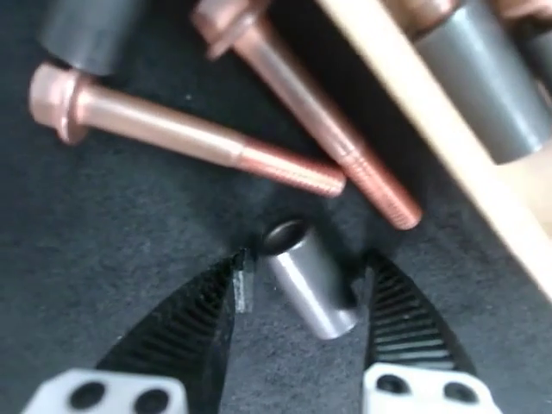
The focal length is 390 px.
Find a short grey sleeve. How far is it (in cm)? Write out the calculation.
Position in the image: (310, 280)
Endpoints: (276, 225), (351, 328)
Apparent span = √((351 - 276)² + (328 - 225)²) = 127 px
Actual span ≈ 4.3 cm
Depth = focal length · actual span / apparent span = 390 · 4.3 / 127 = 13.2 cm
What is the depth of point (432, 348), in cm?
8.6
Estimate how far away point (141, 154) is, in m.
0.117
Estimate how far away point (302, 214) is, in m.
0.124
